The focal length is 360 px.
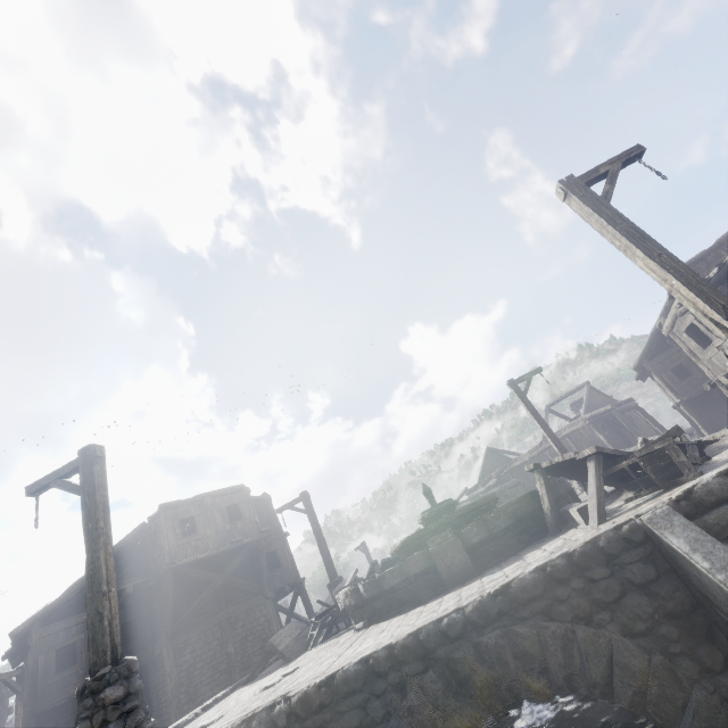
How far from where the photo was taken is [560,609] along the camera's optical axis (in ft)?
11.3

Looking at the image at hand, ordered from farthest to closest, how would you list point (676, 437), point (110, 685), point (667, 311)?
1. point (667, 311)
2. point (676, 437)
3. point (110, 685)

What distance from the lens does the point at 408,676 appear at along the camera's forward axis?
11.5 feet

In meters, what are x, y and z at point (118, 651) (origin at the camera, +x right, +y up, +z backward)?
(-3.62, -4.24, -5.37)

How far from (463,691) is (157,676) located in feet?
70.3

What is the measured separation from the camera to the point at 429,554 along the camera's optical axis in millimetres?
6539

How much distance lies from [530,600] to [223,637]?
2013cm

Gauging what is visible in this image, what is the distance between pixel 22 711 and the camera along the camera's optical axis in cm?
1390

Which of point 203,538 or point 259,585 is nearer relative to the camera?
point 203,538

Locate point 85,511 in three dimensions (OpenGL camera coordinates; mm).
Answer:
(-4749, -2515, -6215)

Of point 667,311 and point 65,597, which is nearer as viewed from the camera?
point 65,597

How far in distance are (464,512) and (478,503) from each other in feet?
1.46

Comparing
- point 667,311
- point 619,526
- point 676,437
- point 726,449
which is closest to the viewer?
point 619,526

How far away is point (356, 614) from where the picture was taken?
751cm

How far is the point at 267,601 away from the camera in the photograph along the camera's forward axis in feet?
65.3

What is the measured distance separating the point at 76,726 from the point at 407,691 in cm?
468

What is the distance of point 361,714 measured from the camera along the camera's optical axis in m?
3.51

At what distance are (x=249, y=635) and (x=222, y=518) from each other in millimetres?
5892

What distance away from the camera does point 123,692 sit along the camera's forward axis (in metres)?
5.00

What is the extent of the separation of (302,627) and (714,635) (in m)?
9.15

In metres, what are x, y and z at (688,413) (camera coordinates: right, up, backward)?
(20.79, -3.17, -23.30)

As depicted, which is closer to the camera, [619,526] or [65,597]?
[619,526]

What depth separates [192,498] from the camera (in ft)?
63.8
